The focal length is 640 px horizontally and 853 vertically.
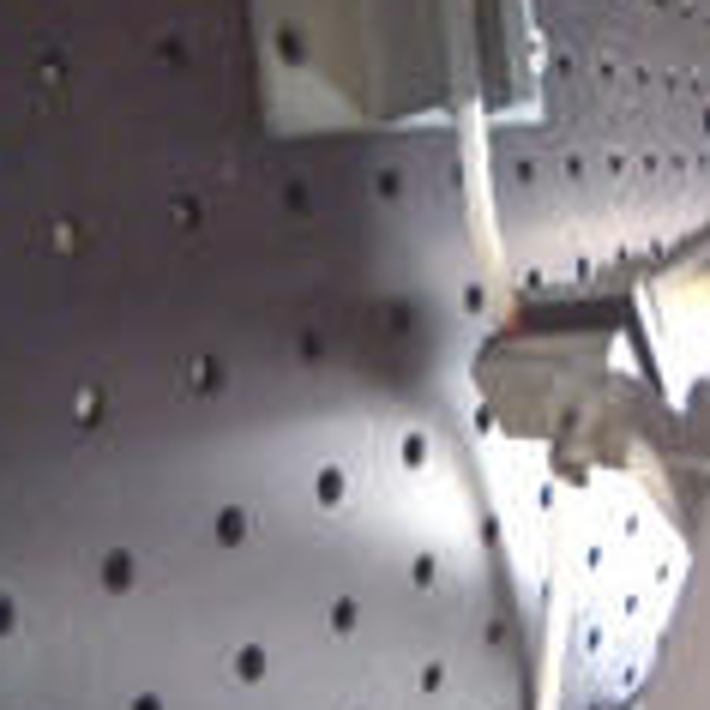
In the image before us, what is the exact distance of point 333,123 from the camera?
5.27 inches

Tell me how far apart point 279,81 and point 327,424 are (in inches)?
2.24

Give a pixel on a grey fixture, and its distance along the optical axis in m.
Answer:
(370, 63), 0.137 m

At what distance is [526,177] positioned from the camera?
0.177m

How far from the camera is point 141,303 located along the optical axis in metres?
0.116

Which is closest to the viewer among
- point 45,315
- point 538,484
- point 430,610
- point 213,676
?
point 45,315

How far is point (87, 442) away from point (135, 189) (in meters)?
0.037

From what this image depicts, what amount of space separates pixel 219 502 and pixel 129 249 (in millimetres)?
42

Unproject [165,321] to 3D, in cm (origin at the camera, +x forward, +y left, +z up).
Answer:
(11.9, 3.7, 0.5)

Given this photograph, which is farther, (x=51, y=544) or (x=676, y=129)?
(x=676, y=129)

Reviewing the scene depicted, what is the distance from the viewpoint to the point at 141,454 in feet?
0.384

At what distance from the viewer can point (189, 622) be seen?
0.124 metres

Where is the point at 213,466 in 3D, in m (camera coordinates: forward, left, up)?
(0.126, 0.029, -0.017)

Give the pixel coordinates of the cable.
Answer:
(484, 195)

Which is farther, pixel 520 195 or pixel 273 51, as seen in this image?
pixel 520 195

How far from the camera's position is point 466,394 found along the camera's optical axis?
163 millimetres

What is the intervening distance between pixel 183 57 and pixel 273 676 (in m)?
0.102

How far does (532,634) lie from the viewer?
0.608 ft

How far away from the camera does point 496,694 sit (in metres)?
0.177
